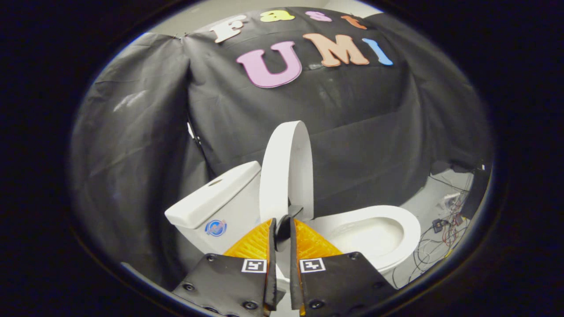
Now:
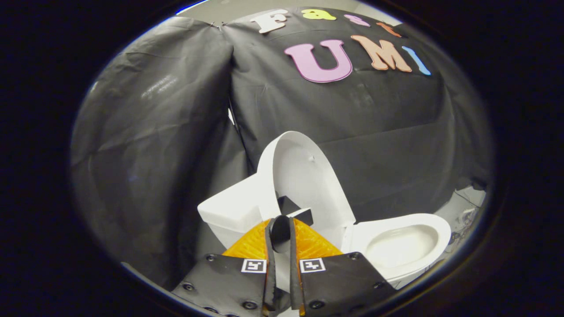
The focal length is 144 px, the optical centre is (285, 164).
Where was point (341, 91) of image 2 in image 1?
[291, 93]
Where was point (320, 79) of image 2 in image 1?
[269, 84]
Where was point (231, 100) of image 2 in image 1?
[189, 114]
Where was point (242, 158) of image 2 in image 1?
[203, 168]
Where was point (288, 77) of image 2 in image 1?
[240, 86]
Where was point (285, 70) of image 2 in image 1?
[237, 78]
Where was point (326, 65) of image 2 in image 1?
[275, 69]
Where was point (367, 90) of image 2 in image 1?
[318, 89]
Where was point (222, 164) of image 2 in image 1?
[186, 175]
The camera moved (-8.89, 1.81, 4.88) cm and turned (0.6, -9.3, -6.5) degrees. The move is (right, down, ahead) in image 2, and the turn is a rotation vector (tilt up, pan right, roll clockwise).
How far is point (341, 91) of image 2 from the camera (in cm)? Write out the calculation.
In image 1: (291, 93)
Lens distortion: too large to triangulate
Depth ~ 52.7 cm
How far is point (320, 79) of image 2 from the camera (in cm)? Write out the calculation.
In image 1: (269, 84)
Lens distortion: too large to triangulate
Depth ~ 52.8 cm
